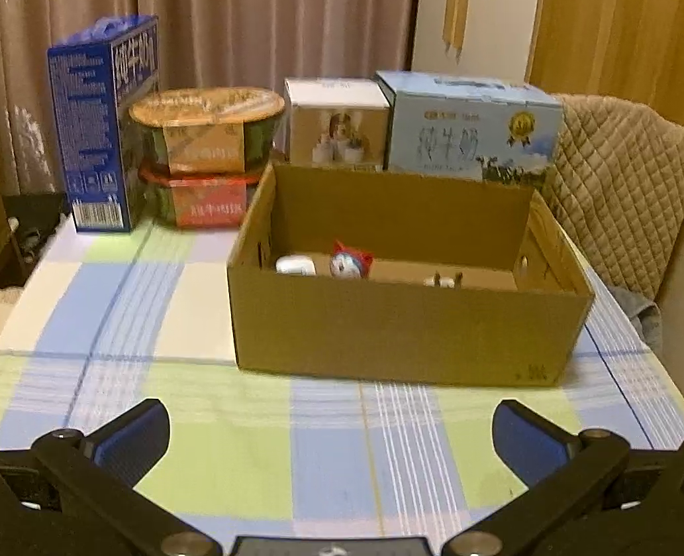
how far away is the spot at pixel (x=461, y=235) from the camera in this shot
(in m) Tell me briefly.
The camera sees the spot at pixel (x=461, y=235) at a depth of 0.617 m.
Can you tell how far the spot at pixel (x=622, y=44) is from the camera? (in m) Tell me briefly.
The range from the camera to the spot at pixel (x=622, y=44) is 0.739 m.
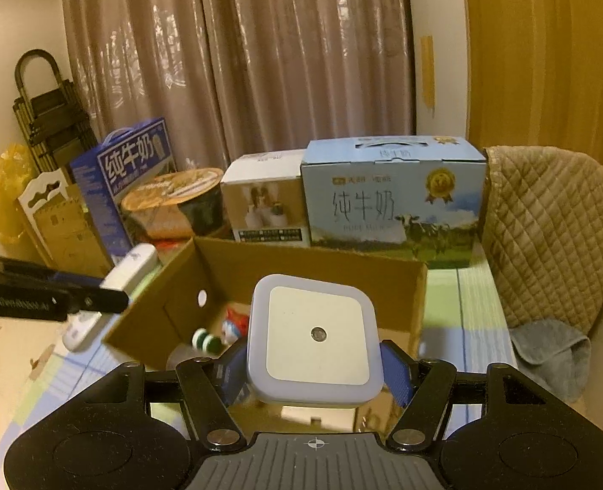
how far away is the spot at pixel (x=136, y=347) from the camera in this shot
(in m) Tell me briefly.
The camera sees the spot at pixel (x=136, y=347) at a depth of 0.353 m.
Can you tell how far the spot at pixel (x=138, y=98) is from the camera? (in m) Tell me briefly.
The range from the camera to the spot at pixel (x=138, y=98) is 1.408 m.
